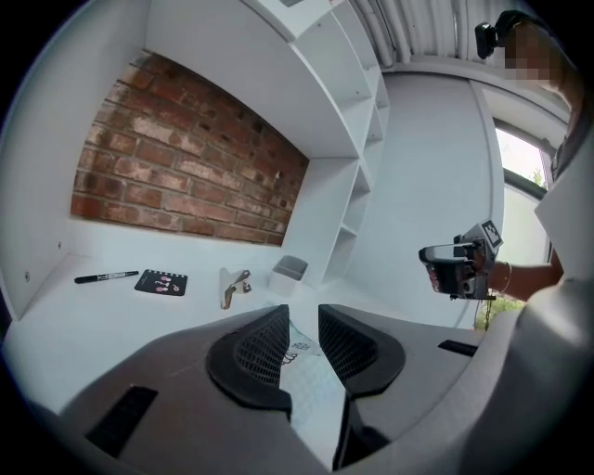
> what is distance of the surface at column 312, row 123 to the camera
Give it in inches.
Depth: 13.8 inches.
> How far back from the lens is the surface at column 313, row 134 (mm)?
Roughly 407 millimeters.
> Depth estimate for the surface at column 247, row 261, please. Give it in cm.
The camera is 47.1 centimeters from the surface at column 247, row 261.
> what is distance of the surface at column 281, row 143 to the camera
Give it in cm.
Somewhere near 54.0 centimeters.
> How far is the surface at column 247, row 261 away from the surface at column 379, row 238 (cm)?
I get 62.0 centimeters.
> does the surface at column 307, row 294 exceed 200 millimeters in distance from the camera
yes
